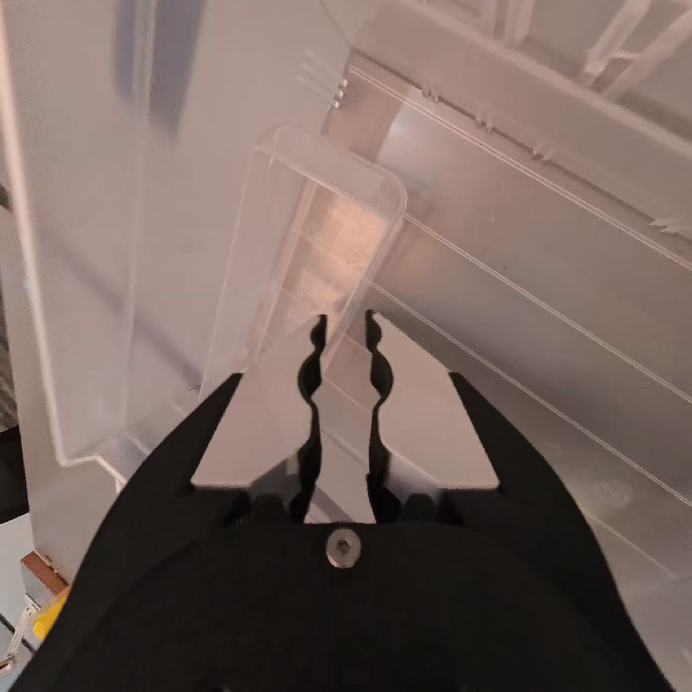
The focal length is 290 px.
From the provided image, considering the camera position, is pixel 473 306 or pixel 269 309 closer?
pixel 473 306

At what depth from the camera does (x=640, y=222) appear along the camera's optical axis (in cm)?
10.1

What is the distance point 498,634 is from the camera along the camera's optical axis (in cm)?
4.0

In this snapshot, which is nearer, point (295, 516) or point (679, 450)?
point (679, 450)

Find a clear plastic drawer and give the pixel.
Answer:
(311,239)

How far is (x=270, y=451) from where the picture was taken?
0.228 ft

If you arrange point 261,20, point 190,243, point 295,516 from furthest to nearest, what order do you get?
point 295,516 > point 190,243 > point 261,20

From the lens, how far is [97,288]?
0.15 meters

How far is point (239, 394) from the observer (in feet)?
0.28

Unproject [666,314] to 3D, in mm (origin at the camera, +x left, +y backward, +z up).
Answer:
(-118, -107, 11)

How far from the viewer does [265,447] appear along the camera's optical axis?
0.07 meters

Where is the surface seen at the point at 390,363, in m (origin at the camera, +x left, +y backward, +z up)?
(-0.015, -0.098, -0.006)

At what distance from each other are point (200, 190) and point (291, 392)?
149mm

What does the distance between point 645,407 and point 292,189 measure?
0.19 metres

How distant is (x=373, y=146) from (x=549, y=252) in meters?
0.09

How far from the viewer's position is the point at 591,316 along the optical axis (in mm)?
116

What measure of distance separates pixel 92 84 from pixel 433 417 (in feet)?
0.72

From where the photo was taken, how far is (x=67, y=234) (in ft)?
0.59
